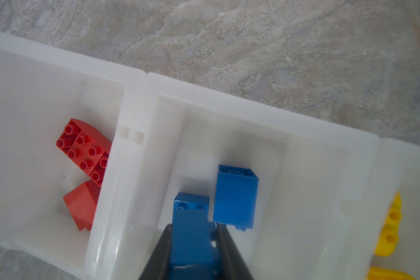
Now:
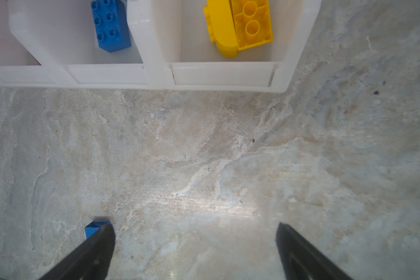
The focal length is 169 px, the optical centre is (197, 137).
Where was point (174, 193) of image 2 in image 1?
out of view
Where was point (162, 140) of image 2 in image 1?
out of view
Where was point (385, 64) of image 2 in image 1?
out of view
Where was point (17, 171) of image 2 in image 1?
out of view
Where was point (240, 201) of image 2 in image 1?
out of view
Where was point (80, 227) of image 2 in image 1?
out of view
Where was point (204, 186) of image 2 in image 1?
out of view
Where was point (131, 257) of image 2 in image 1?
out of view
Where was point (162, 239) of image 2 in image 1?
out of view
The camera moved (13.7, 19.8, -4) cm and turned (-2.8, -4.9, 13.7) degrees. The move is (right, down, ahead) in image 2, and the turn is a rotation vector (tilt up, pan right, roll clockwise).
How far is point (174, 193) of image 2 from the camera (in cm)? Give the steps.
Same point in image 1: out of view, so can't triangulate
Depth by eye ~ 22.3 cm
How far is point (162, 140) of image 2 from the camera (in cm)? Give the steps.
Same point in image 1: out of view, so can't triangulate
Depth by eye ~ 21.9 cm
